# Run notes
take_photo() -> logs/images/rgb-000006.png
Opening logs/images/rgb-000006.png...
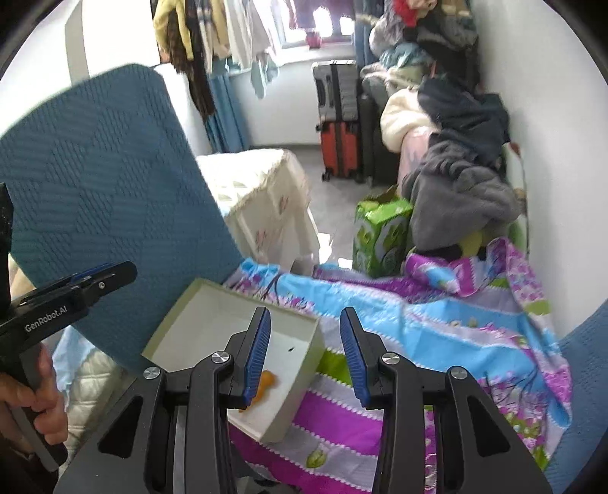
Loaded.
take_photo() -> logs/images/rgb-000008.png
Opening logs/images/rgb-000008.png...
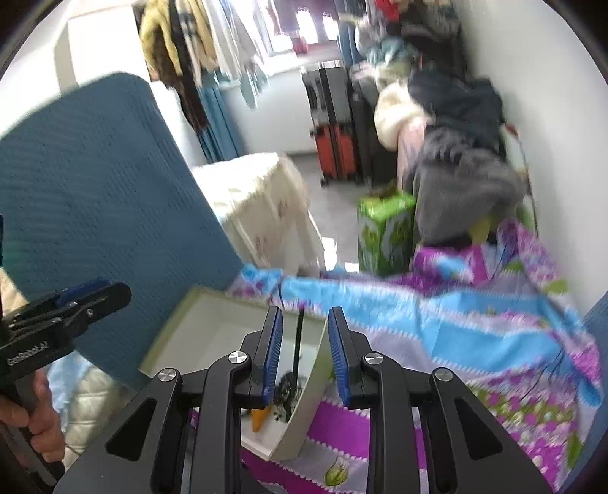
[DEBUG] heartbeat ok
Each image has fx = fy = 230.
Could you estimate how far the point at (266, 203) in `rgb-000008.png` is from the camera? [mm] 625 mm
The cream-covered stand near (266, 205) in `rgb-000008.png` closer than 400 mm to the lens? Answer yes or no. no
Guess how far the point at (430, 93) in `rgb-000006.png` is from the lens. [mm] 628 mm
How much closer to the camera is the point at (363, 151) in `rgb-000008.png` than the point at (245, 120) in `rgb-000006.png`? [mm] 828 mm
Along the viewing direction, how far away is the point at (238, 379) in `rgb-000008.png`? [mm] 70 mm
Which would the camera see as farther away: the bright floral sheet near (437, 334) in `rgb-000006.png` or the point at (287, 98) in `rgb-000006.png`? the point at (287, 98) in `rgb-000006.png`
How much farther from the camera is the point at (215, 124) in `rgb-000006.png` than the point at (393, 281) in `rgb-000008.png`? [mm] 1253 mm
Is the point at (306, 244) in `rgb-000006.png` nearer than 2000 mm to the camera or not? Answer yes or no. yes
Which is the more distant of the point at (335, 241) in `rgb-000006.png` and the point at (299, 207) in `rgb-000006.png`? the point at (335, 241) in `rgb-000006.png`
